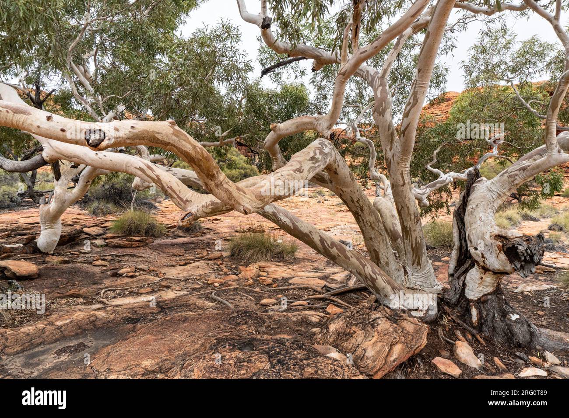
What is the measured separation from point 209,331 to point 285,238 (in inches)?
209

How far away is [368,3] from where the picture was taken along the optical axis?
384 centimetres

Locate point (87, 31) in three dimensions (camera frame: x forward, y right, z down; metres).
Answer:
(6.41, -3.95, -3.56)

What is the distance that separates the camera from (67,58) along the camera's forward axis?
18.1 ft

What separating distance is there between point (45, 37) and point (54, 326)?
184 inches

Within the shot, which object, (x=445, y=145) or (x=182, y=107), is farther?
(x=445, y=145)

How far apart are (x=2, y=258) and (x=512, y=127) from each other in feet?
33.9

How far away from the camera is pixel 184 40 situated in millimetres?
5852

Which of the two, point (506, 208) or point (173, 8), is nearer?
point (173, 8)

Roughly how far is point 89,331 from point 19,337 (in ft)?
1.98

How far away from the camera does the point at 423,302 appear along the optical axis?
3.72 meters

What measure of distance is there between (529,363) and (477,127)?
4.70 meters

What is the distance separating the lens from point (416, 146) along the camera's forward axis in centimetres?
714

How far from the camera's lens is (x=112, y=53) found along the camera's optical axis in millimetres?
6543

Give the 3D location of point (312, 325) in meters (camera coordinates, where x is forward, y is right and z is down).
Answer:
(3.61, 0.32, 1.32)

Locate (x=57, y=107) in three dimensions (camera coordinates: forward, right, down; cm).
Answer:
(842, -597, -266)

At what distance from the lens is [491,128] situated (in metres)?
6.92

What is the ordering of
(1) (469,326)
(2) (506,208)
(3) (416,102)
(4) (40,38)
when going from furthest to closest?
(2) (506,208) → (4) (40,38) → (1) (469,326) → (3) (416,102)

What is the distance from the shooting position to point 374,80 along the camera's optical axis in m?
3.64

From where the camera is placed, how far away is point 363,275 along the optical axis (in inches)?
143

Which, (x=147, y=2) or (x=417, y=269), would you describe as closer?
(x=417, y=269)

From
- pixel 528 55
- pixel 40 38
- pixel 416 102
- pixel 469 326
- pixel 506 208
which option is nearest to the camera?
pixel 416 102

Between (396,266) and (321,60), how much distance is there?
286 centimetres
